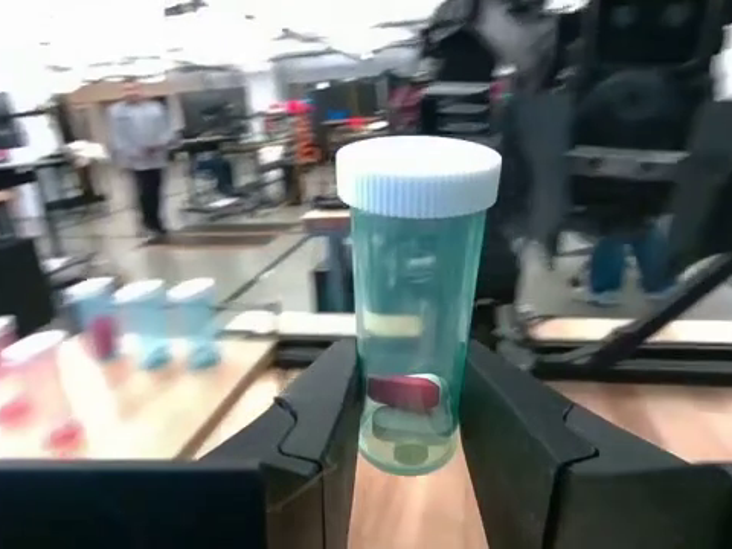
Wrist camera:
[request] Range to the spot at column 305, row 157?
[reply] 202.9in
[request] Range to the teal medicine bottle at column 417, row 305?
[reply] 3.3in
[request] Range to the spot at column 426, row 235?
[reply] 3.0in
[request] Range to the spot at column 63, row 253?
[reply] 164.2in
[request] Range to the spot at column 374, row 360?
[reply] 3.6in
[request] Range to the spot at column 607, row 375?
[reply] 22.5in
